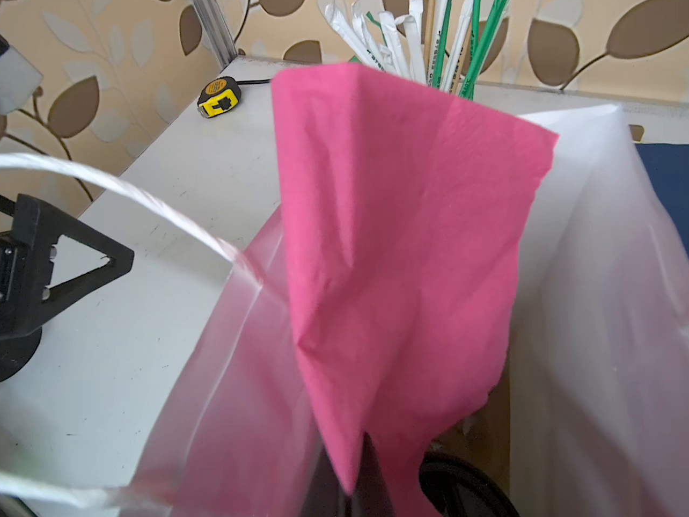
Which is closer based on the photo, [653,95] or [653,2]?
[653,2]

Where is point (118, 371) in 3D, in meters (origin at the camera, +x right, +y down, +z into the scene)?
(-0.262, 0.122, 0.421)

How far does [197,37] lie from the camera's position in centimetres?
75.4

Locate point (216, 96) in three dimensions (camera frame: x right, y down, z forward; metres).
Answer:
(-0.230, -0.272, 0.642)

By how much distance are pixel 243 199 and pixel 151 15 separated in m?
0.41

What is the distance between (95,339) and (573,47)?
0.74 m

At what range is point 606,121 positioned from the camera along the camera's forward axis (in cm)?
12.5

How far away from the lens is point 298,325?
0.295 ft

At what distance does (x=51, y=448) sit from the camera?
386mm

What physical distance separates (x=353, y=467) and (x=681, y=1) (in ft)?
2.06

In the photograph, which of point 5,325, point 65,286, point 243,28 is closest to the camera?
point 5,325

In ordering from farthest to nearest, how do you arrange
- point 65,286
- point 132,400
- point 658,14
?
1. point 658,14
2. point 132,400
3. point 65,286

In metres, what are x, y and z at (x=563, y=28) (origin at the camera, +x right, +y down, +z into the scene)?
(0.305, -0.300, 0.497)

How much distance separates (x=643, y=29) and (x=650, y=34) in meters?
0.01

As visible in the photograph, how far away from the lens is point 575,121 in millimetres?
127

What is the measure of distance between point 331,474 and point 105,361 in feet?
1.50

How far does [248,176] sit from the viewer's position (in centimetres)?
57.0

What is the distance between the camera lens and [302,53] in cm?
70.9

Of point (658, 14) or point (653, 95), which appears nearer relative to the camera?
point (658, 14)

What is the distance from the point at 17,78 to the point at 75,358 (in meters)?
0.35

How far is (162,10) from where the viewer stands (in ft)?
2.21

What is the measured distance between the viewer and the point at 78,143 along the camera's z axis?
624mm

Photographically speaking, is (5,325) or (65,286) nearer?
(5,325)
